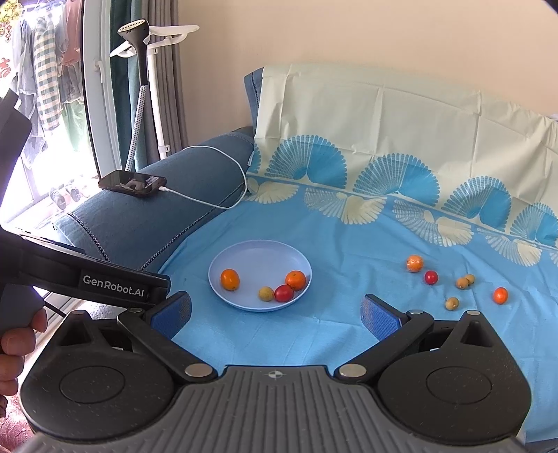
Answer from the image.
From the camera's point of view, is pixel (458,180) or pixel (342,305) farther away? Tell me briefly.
pixel (458,180)
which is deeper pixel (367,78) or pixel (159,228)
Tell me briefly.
Looks like pixel (367,78).
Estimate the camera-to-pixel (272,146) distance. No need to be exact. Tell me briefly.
The depth is 0.81 m.
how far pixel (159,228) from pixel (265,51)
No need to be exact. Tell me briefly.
approx 0.80 m
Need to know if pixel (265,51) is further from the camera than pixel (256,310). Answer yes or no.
Yes
